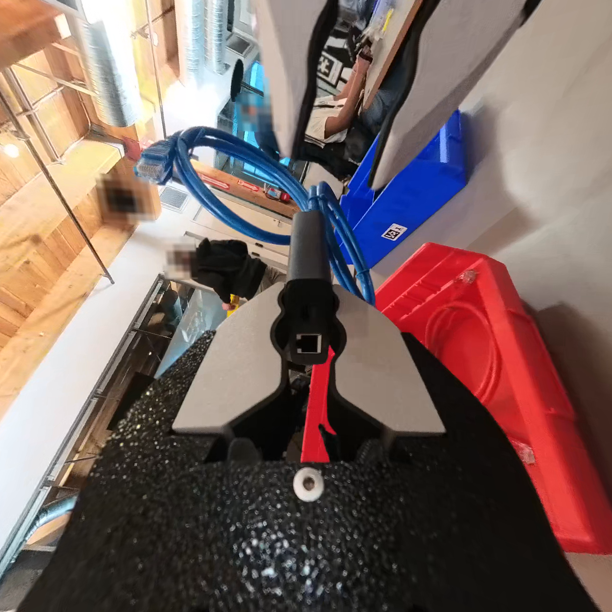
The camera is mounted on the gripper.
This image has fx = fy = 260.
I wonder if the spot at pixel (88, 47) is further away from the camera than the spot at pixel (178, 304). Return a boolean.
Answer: false
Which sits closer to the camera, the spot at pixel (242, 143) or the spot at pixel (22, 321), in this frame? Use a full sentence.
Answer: Looking at the spot at pixel (242, 143) and the spot at pixel (22, 321), the camera sits closer to the spot at pixel (242, 143).
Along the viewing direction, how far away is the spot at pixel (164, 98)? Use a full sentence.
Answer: In this image, the depth of the spot at pixel (164, 98) is roughly 4.04 m.
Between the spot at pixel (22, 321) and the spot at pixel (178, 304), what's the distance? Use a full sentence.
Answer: The 3D distance between the spot at pixel (22, 321) and the spot at pixel (178, 304) comes to 1.71 m.
